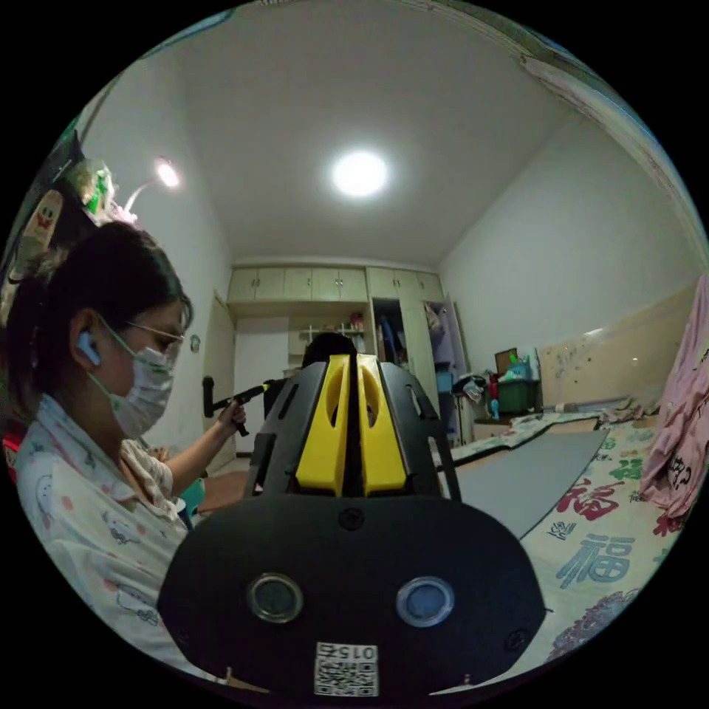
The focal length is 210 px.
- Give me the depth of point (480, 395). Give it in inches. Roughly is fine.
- I'd say 121 inches.
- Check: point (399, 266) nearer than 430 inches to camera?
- Yes
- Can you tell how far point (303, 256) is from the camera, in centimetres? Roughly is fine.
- I'd estimate 443 centimetres.
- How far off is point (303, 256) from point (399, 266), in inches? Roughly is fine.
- roughly 93 inches
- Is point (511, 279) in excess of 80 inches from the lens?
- Yes
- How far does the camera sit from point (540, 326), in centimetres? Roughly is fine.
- 237 centimetres or so.
